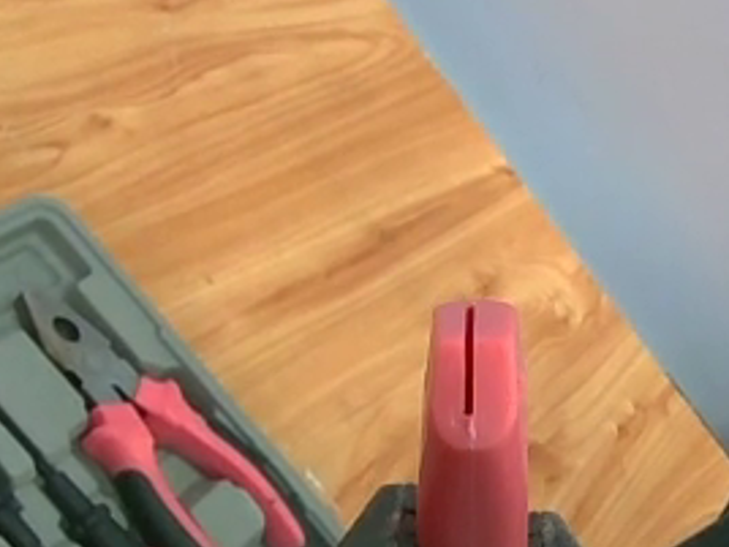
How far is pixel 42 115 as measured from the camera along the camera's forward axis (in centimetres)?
49.7

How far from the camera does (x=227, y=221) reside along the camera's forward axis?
528 mm

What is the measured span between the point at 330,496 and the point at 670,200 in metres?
0.357

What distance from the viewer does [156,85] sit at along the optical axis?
0.548 m

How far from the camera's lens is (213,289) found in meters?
0.501

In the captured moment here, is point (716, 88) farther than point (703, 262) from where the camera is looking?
No

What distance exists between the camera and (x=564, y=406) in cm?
60.5

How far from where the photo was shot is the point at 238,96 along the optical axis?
58.0 cm

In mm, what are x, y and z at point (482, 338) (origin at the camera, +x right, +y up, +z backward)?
(12, -7, -109)

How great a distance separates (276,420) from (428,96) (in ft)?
0.931

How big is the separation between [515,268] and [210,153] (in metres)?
0.203

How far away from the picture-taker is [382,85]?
0.661 meters

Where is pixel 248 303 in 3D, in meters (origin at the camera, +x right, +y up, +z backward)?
(-0.053, -0.015, -0.509)

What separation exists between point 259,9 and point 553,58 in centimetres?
20.8

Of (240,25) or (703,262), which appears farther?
(703,262)

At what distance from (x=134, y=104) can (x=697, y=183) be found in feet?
1.204

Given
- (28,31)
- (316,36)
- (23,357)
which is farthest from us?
(316,36)

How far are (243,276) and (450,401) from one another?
0.412 meters

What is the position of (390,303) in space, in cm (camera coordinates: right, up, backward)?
(1.5, -1.7, -56.5)

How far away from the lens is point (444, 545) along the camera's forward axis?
0.118 meters

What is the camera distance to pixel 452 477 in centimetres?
11.0

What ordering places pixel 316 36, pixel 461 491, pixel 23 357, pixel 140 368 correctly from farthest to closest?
pixel 316 36, pixel 140 368, pixel 23 357, pixel 461 491

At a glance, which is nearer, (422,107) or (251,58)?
(251,58)
